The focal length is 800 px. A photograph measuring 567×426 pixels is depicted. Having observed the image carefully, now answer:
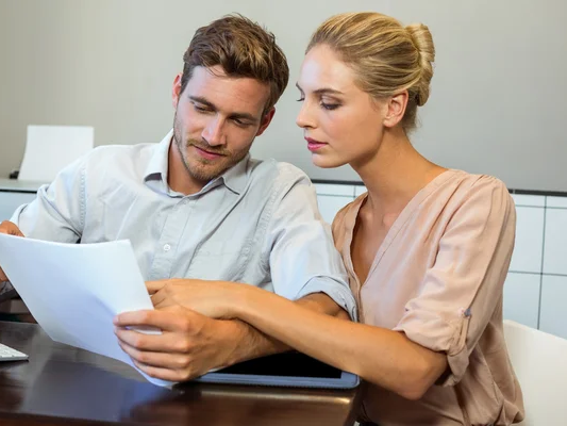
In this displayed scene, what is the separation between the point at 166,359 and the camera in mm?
1068

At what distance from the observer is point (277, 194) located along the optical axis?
168 centimetres

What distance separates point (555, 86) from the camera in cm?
318

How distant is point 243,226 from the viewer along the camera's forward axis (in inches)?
65.6

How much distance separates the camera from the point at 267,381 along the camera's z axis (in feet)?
3.62

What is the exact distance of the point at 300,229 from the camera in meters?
1.57

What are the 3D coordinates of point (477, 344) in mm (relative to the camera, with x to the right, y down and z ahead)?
(347, 235, 1432)

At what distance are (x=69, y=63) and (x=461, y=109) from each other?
165 centimetres

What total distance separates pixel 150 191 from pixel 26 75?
2001mm

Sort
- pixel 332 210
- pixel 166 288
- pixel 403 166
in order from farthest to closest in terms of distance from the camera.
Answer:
pixel 332 210
pixel 403 166
pixel 166 288

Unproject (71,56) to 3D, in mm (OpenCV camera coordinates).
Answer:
(-903, -665, 3401)

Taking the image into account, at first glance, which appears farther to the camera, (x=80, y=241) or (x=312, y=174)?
(x=312, y=174)

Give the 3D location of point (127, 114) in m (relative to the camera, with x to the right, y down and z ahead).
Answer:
(-0.67, -0.42, 3.39)

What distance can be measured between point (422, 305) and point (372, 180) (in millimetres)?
393

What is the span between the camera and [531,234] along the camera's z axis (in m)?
2.88

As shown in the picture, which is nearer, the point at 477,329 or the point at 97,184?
the point at 477,329

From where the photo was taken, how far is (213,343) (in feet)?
3.66

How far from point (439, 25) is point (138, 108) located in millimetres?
1292

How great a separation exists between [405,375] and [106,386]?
1.43ft

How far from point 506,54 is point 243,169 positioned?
1.85 meters

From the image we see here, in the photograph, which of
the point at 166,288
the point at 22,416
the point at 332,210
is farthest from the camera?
the point at 332,210

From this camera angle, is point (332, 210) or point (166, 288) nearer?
point (166, 288)

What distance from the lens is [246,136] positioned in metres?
1.65
